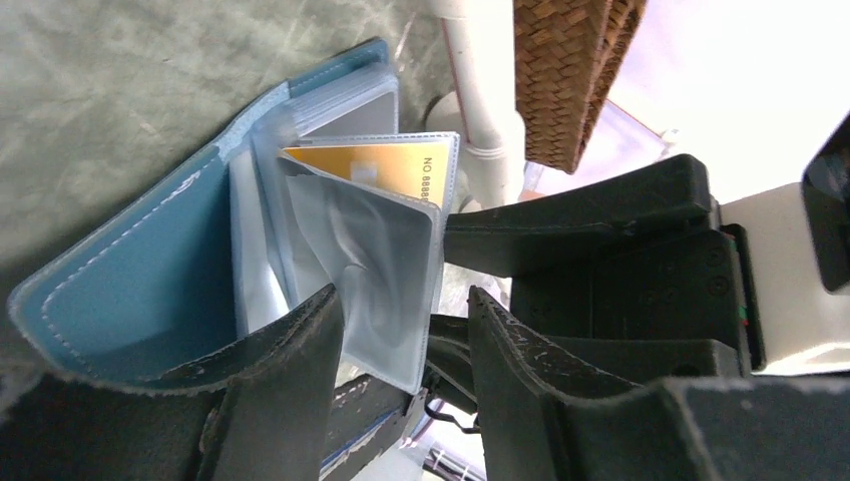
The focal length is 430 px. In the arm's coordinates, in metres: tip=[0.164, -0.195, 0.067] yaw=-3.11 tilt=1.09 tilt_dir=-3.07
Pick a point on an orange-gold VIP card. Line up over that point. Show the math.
Orange-gold VIP card: at (399, 167)
Where the gripper would land: (267, 230)
Error right in the picture ≈ 0.023 m
Error up in the picture ≈ 0.033 m
Picture right, in the arm's axes = (cos(yaw), sin(yaw)) = (cos(-3.11), sin(-3.11)) = (-1.000, -0.032)
Picture up, in the arm's axes = (-sin(yaw), cos(yaw)) = (0.032, -1.000)
Move = error right · picture right + error up · picture up = 0.023 · (-1.000, -0.032) + 0.033 · (0.032, -1.000) = (-0.022, -0.034) m
New position = tip + move = (0.164, -0.195) + (-0.022, -0.034) = (0.142, -0.229) m
Length of the move = √((-0.022)² + (-0.034)²) = 0.040 m
Already lined up (within 0.02 m)? 0.040 ≥ 0.02, so no
